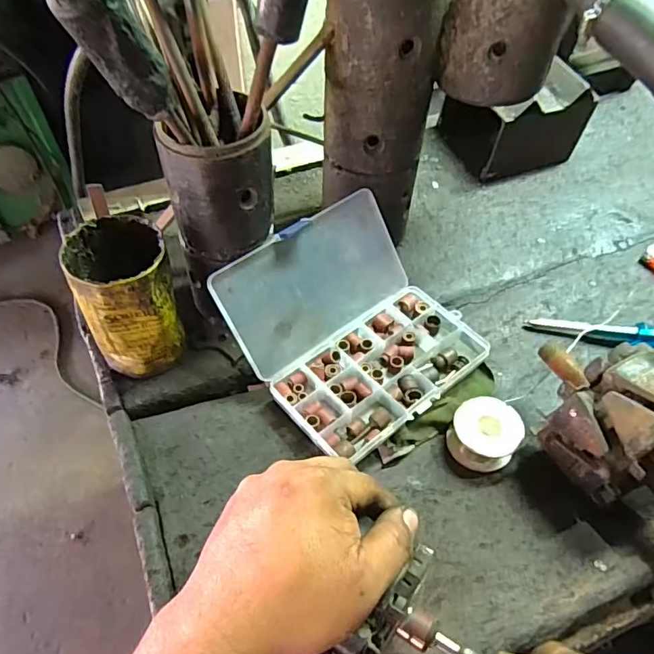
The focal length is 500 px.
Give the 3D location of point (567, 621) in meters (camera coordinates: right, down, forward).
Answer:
(0.166, 0.205, 0.332)

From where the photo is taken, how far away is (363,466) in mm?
404

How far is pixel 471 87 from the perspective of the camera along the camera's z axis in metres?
0.429

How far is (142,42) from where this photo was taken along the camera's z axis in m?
0.265

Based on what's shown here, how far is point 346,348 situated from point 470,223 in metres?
0.232

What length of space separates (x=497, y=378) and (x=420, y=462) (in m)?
0.113

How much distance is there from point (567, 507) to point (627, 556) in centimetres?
5.0

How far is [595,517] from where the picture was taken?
0.381 metres

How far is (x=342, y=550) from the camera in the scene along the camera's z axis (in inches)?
9.65

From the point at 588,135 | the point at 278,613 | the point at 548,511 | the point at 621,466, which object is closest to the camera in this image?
the point at 278,613

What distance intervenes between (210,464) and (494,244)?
0.374m

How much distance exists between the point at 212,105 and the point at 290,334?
0.598 ft

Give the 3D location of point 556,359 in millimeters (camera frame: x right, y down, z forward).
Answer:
(181, 30, 409)

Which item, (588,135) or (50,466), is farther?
(50,466)

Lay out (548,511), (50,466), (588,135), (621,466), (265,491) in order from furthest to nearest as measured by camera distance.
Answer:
(50,466), (588,135), (548,511), (621,466), (265,491)

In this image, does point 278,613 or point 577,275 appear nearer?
point 278,613

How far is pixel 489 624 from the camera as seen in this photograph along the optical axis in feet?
1.075

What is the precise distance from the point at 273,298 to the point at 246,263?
0.122ft

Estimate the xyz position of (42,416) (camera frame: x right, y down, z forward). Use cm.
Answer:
(-83.4, 26.9, 140.8)

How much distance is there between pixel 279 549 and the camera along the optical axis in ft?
0.793

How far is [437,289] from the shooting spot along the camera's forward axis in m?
0.520

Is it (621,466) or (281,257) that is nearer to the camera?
(621,466)

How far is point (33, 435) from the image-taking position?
136.5 centimetres
